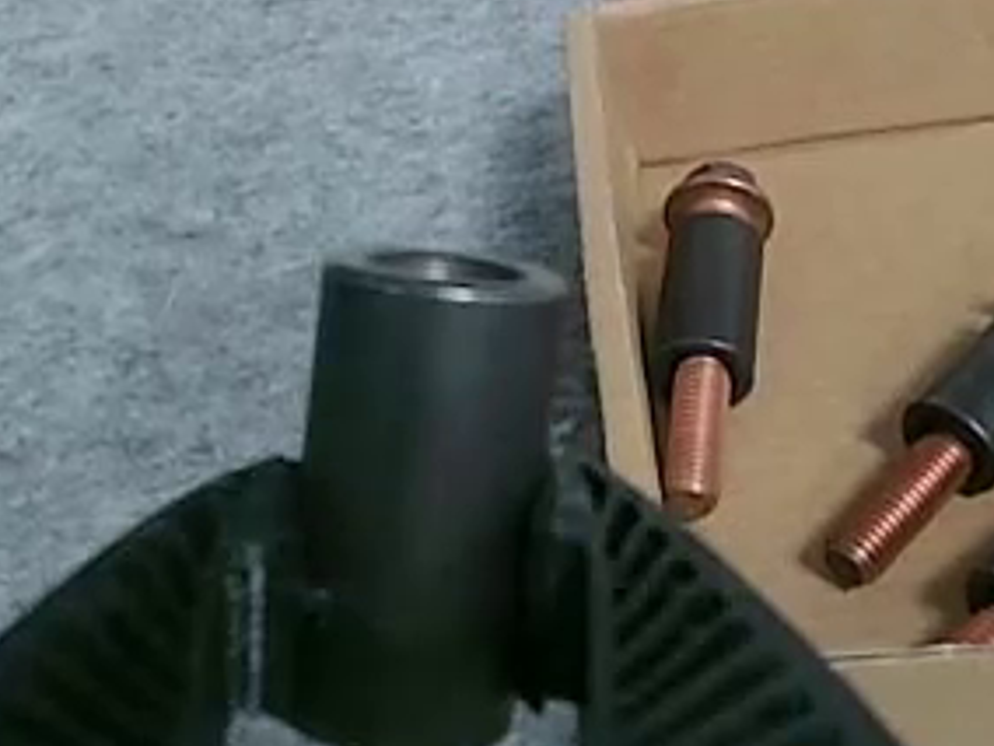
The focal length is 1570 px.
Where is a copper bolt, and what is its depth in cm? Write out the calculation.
Location: (712, 285)
Opposite edges: (659, 338), (753, 344)
Apparent size = sqrt((753 - 659)**2 + (344 - 338)**2) = 94 px
Physical size ~ 1.6 cm
Depth = focal length * physical size / apparent size = 1570 * 1.6 / 94 = 26.7 cm
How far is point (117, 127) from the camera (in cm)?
37.1
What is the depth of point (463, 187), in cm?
33.3
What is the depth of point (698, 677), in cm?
10.0
